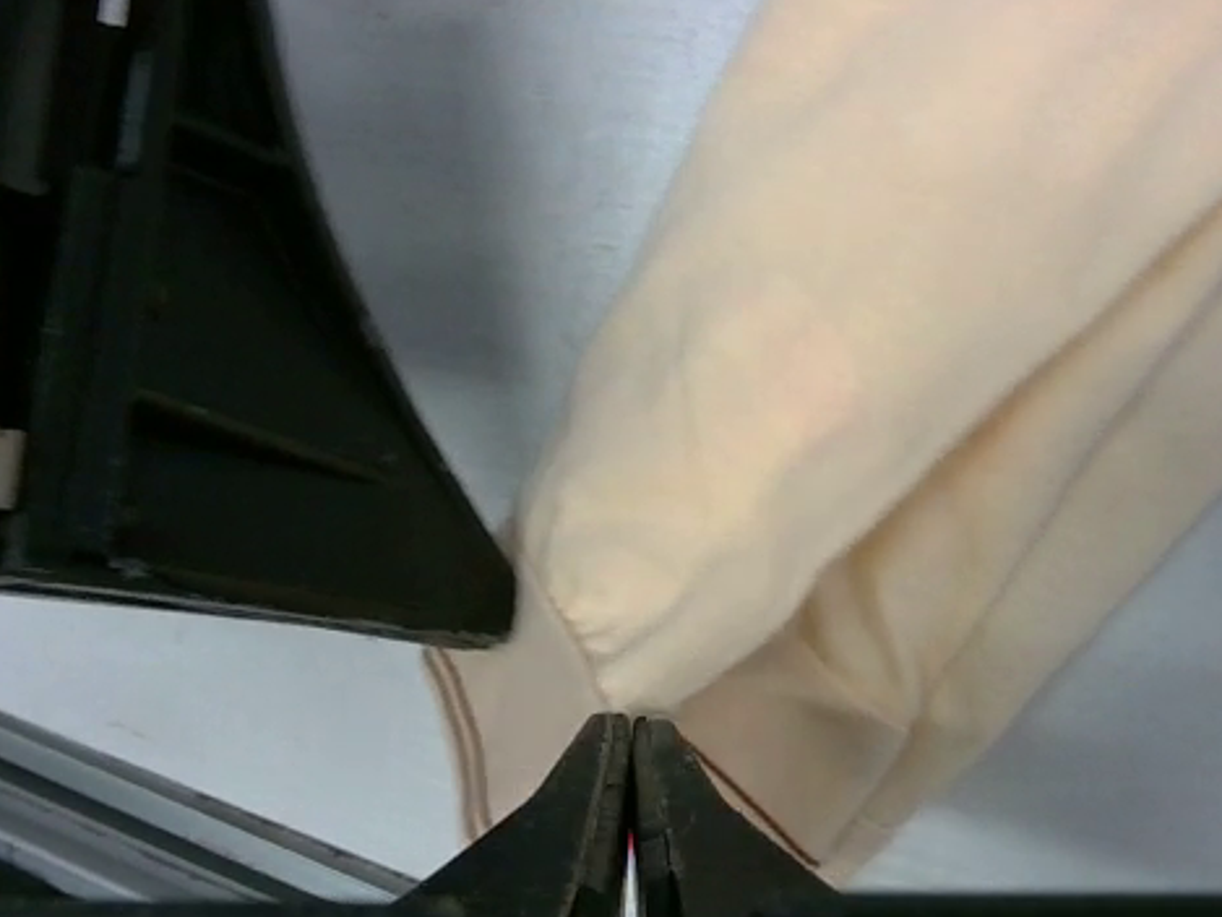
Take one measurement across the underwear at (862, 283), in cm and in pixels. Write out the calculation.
Real size ≈ 10.3 cm
Opposite edges: (700, 132), (1159, 559)
Apparent size = √((1159 - 700)² + (559 - 132)²) = 627 px
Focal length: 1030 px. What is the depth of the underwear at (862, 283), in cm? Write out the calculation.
Distance from the camera = focal length × real size / apparent size = 1030 × 10.3 / 627 = 16.9 cm
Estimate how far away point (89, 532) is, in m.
0.122
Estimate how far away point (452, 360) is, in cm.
20.5
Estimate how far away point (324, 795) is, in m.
0.247
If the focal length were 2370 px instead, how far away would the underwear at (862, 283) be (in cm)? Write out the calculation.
Distance from the camera = focal length × real size / apparent size = 2370 × 10.3 / 627 = 38.9 cm
